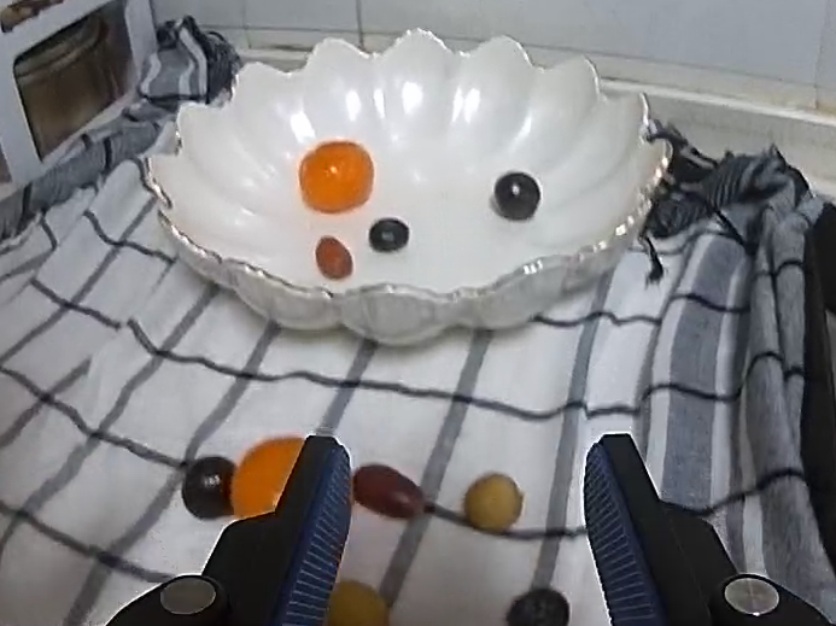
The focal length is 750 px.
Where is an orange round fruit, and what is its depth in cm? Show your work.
Pixel: (338, 173)
Opposite edges: (299, 176), (373, 176)
Apparent span = 373 - 299 = 74 px
Actual span ≈ 4.4 cm
Distance = focal length × actual span / apparent span = 750 × 4.4 / 74 = 44.6 cm
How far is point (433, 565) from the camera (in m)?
0.265
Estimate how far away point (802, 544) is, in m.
0.220
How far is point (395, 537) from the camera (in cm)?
27.5
